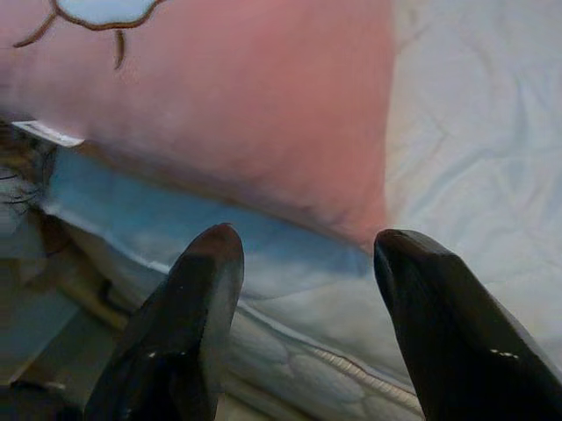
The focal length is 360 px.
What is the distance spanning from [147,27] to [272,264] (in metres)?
0.162

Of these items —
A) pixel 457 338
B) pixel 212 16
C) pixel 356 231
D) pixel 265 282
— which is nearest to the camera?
pixel 457 338

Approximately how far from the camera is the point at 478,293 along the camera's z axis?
6.7 centimetres

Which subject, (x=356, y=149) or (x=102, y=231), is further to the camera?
(x=102, y=231)

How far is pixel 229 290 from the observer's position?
83 millimetres

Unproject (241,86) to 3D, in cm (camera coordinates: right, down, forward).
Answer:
(-1.8, -5.7, 16.7)

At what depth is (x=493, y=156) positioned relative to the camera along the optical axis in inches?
10.58

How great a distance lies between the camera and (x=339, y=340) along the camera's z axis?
0.249 m

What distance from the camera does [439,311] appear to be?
0.067 metres

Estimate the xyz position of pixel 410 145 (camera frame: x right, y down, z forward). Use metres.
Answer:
(0.101, -0.050, 0.276)

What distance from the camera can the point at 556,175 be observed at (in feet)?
0.845

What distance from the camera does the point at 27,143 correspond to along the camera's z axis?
27.1cm

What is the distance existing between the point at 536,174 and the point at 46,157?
1.213ft

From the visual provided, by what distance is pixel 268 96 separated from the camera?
0.170m

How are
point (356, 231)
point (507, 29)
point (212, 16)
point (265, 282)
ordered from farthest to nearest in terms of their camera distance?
point (507, 29) → point (265, 282) → point (356, 231) → point (212, 16)

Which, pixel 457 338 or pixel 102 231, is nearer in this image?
pixel 457 338

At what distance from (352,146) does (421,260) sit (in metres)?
0.125

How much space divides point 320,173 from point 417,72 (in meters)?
0.204

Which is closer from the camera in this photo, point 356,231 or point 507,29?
point 356,231

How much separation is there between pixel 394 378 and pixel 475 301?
0.209 meters

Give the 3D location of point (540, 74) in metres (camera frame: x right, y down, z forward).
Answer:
(0.235, -0.122, 0.321)

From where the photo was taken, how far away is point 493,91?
309mm

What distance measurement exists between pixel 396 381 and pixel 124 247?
22.7 centimetres
